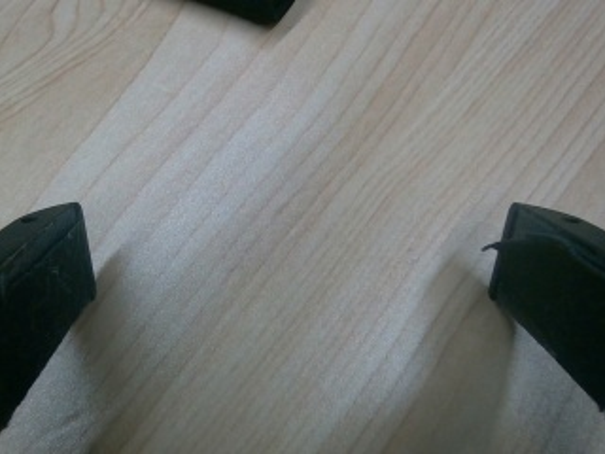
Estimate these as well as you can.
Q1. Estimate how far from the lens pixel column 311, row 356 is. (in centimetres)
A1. Approximately 9.1cm.

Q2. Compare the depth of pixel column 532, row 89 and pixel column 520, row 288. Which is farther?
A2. Pixel column 532, row 89.

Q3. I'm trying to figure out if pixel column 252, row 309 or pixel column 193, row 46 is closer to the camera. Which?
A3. Pixel column 252, row 309.

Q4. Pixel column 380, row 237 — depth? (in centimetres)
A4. Approximately 10.3cm.

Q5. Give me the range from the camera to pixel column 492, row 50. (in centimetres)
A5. Approximately 13.1cm.

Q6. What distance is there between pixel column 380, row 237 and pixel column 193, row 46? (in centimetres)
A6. Approximately 7.9cm.

